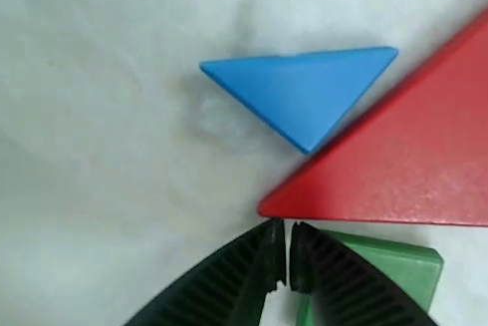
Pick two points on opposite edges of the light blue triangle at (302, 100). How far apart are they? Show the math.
Physical size ≈ 2.5 cm
Edge pixels: (298, 54), (307, 153)
Apparent size = √((307 - 298)² + (153 - 54)²) = 99 px
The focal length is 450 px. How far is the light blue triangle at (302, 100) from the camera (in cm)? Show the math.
Distance = focal length · physical size / apparent size = 450 · 2.5 / 99 = 11.4 cm
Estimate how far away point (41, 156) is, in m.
0.117
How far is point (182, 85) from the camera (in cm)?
11.5
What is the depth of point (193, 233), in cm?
12.7
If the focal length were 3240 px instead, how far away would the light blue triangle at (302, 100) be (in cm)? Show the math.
Distance = focal length · physical size / apparent size = 3240 · 2.5 / 99 = 81.8 cm
